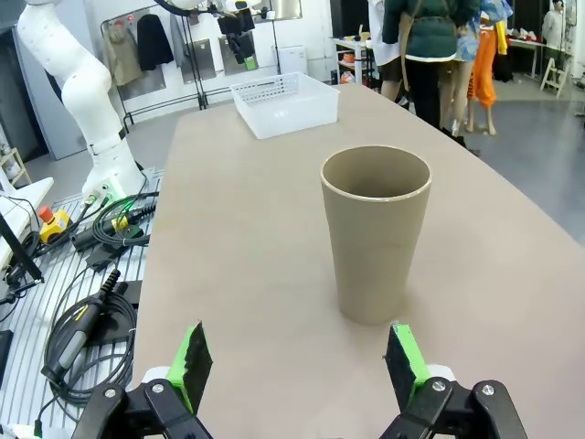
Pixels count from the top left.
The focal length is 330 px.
Measured from the camera, pixel column 303, row 371 is 0.29 m away.
In the real scene, the cup at column 376, row 233 and pixel column 451, row 64 are separated by 2.17 m, point to point.
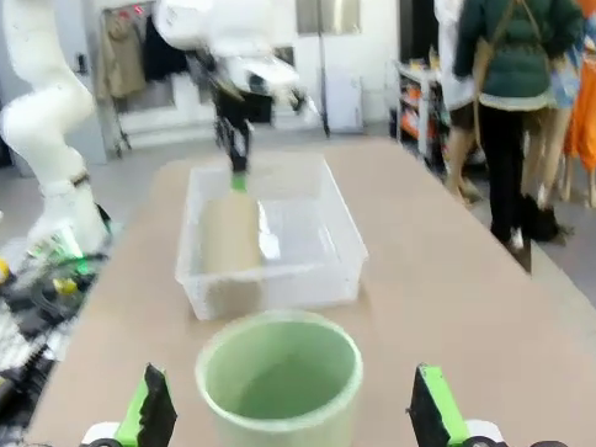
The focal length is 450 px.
Measured from the camera, pixel column 579, row 177 is 2.87 m away.
In the real scene, pixel column 530, row 187 and pixel column 95, row 28 are separated by 3.66 m, point to point.
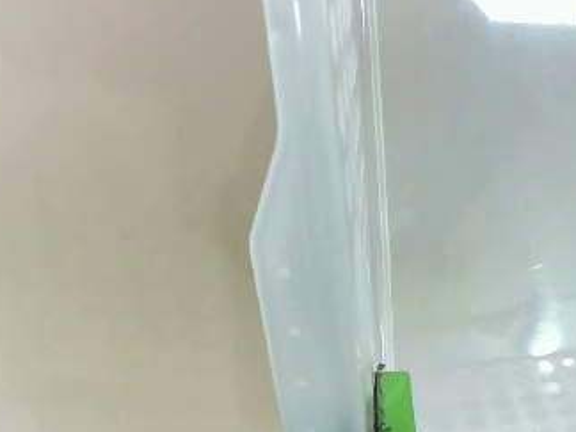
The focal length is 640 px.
Measured from the camera, pixel column 482, row 54 is 0.17 m away.
In the real scene, pixel column 66, row 82 and pixel column 20, row 112 are separated by 0.02 m, point to point.
